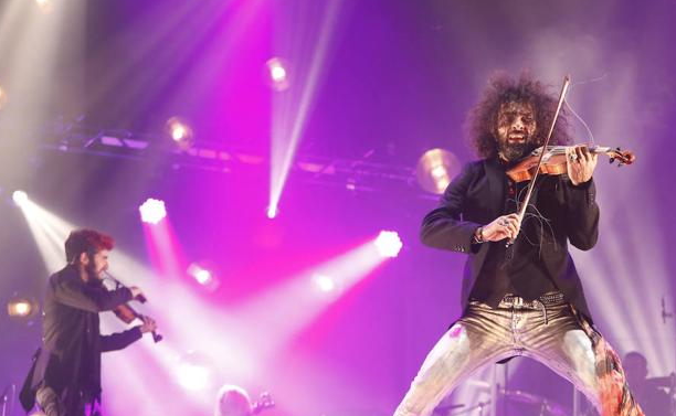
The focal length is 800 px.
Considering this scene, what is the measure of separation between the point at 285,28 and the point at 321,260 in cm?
434

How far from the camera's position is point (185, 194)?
13184mm

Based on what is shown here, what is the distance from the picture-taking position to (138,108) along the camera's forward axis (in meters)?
11.8

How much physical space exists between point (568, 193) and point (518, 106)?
79 centimetres

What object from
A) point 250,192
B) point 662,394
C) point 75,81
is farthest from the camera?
point 250,192

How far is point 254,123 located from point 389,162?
7.52ft

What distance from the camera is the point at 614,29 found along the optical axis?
424 inches

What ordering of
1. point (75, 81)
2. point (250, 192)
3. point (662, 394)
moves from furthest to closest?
point (250, 192) → point (75, 81) → point (662, 394)

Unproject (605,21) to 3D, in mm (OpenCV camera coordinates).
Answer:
(3591, -2503, 10727)

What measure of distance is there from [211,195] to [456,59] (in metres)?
4.60

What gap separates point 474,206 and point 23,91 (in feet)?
29.4

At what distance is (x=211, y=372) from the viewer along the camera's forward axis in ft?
42.2

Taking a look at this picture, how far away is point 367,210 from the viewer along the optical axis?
14313 mm

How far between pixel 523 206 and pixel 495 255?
0.44 meters

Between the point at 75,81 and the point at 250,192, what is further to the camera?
the point at 250,192

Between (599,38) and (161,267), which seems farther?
(161,267)

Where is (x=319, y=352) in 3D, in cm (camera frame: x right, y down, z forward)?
(-32, 250, 1383)

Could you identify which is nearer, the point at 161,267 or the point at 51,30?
the point at 51,30

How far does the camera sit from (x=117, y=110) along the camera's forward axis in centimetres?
1166

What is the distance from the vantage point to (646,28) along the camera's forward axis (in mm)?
10767

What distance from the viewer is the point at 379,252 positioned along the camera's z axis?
13773 millimetres

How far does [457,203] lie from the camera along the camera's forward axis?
3825 mm

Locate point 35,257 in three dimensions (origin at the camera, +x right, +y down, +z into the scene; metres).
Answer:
(-4.70, 0.77, 12.44)
